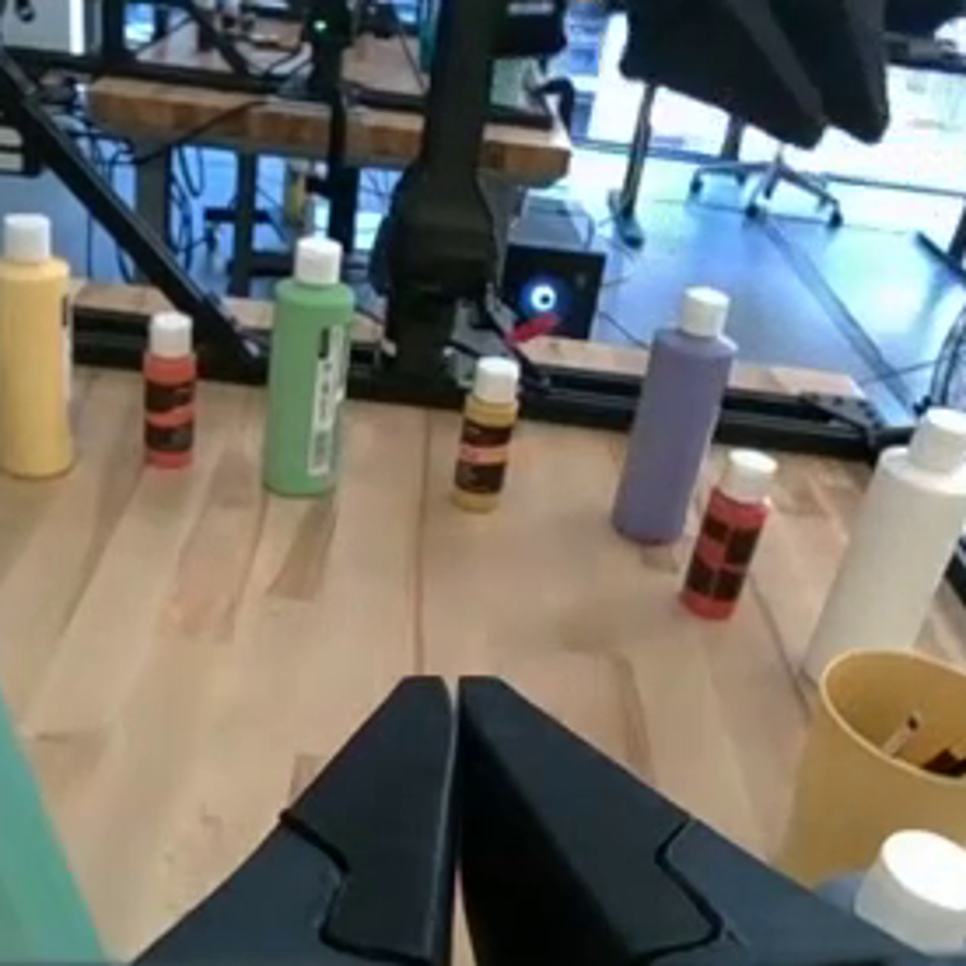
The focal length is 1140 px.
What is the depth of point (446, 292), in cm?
84.9
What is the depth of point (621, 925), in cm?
6.2
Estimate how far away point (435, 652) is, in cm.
62.1
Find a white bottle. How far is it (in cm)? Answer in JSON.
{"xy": [922, 495], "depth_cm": 55.7}
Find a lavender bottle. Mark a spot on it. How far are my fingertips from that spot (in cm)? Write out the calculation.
Where the fingertips would meet: at (475, 740), depth ≈ 10.9 cm
Lavender bottle: at (691, 369), depth ≈ 68.4 cm
Forward = object depth - fingertip depth = 68.4 - 10.9 = 57.5 cm
Right of the fingertips ≈ 18.5 cm
Down from the fingertips ≈ -12.5 cm
Total distance = √(forward² + right² + down²) = √(57.5² + 18.5² + (-12.5)²) = 61.7 cm
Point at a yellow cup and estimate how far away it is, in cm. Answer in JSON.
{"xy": [869, 796], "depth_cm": 43.3}
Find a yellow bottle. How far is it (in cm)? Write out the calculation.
Pixel: (29, 274)
Opposite edges: (23, 214), (34, 477)
Size in the image = √((34 - 23)² + (477 - 214)²) = 263 px
Actual size ≈ 16.3 cm
Depth = focal length · actual size / size in the image = 1140 · 16.3 / 263 = 70.7 cm
